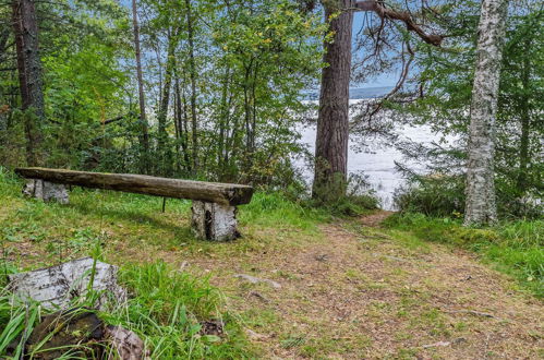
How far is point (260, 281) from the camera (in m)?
2.889
